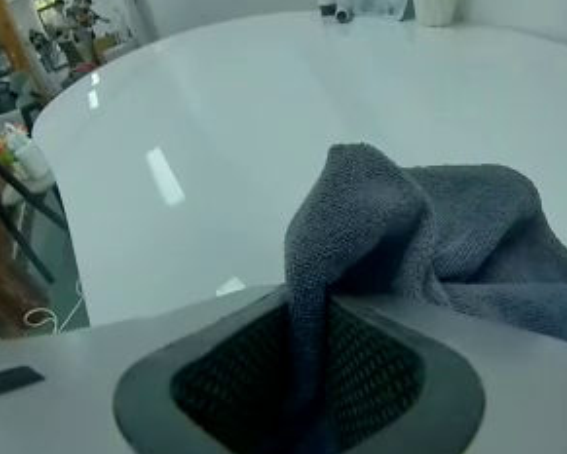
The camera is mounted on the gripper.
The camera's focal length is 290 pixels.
Q1. What's the 3D distance the table located at (271, 100) to the spot at pixel (36, 193) in m?
A1. 1.033

Q2. What's the 3D distance the spot at pixel (491, 115) to the spot at pixel (238, 191) in m?
A2. 0.201

Q3. What's the 3D distance the spot at pixel (273, 30) to the spot at pixel (423, 279) in m?
A3. 0.523

Q4. What's the 3D distance the spot at pixel (205, 110) to the spot at pixel (84, 189) in m?
A4. 0.140

Q5. Estimate the distance from the camera to the table located at (271, 100). Give it in m.
A5. 0.270

